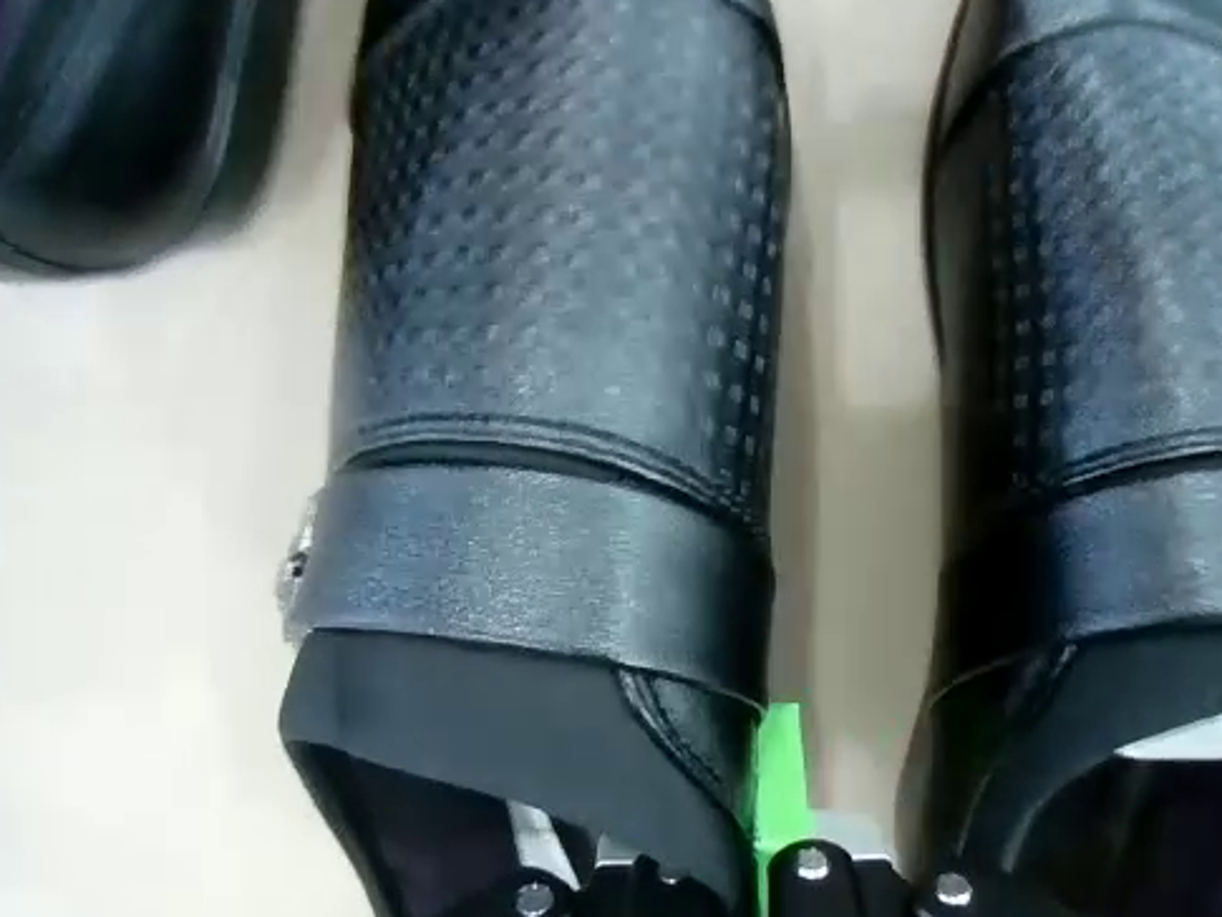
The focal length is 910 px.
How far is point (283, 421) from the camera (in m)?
0.199
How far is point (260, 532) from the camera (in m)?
0.207
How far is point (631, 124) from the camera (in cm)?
11.0
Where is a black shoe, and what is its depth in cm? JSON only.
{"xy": [532, 605], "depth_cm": 9.6}
